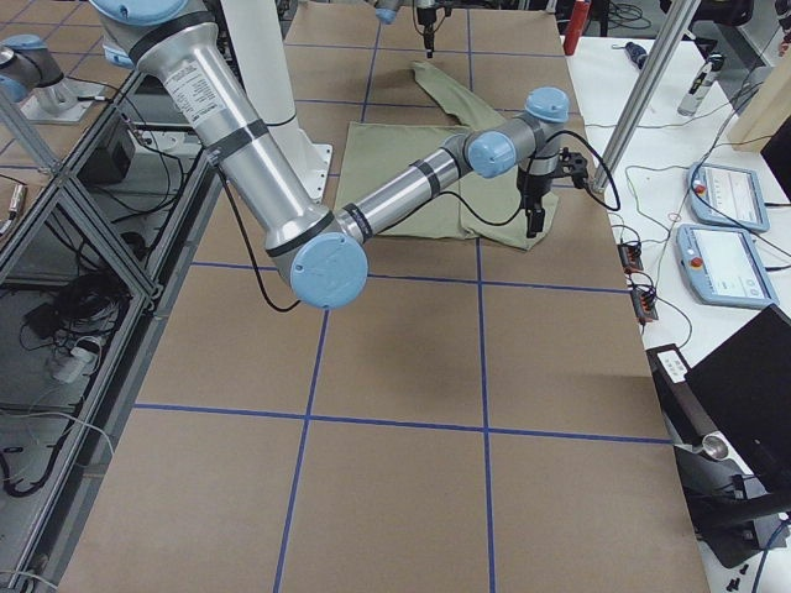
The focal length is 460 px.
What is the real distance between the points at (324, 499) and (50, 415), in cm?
145.4
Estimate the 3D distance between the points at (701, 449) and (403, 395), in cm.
69.5
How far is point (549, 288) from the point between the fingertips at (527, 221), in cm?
24.8
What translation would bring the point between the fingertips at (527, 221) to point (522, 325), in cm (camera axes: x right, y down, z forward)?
1.5, 24.9, 9.4
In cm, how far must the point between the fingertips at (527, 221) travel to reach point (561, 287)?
26.8
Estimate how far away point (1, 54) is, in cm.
145.9
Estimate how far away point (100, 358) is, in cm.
187.0
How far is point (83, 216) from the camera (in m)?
1.68
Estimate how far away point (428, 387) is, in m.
1.06
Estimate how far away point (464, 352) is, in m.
1.12
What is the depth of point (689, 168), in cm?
164.3
